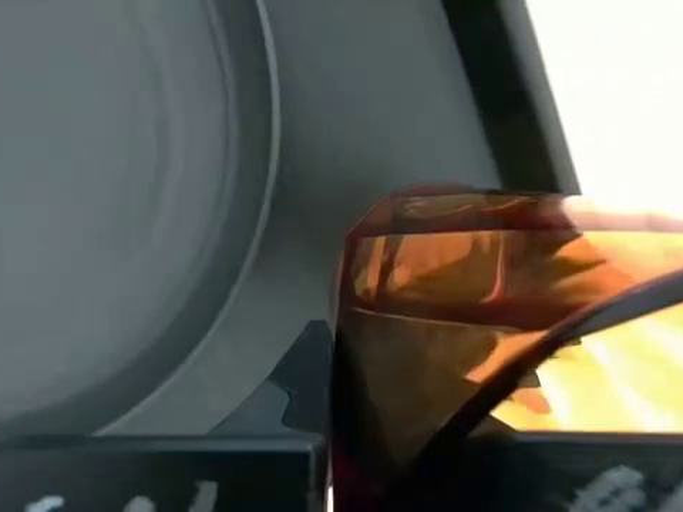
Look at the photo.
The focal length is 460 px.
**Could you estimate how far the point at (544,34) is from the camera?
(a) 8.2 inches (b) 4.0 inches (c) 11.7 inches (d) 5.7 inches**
a

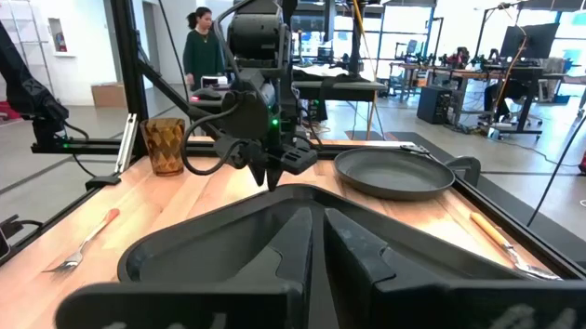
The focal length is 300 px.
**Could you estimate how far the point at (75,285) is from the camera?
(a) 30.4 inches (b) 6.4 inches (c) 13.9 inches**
c

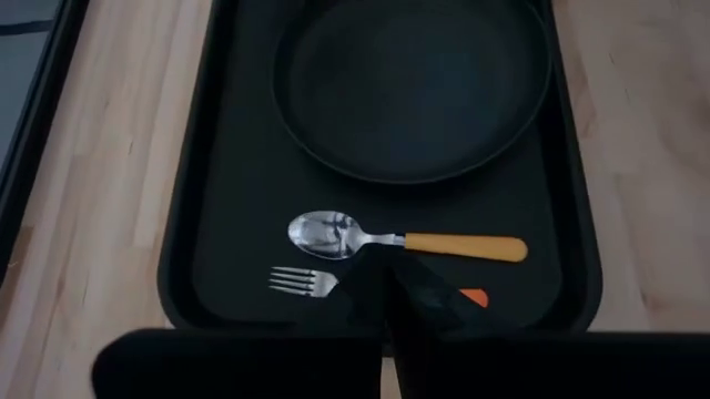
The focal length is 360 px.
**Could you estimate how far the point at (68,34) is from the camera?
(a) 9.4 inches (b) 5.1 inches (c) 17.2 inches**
c

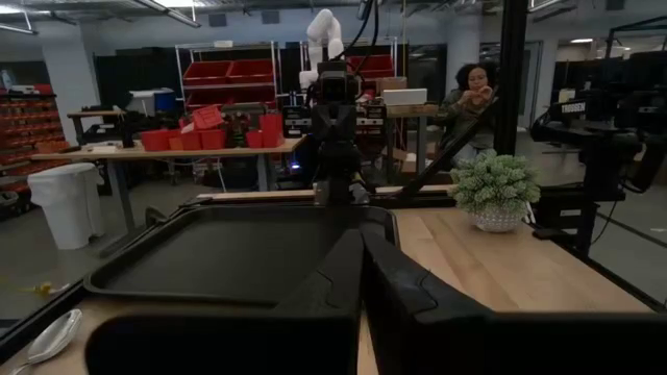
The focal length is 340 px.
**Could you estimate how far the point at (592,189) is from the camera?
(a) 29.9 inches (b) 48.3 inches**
a

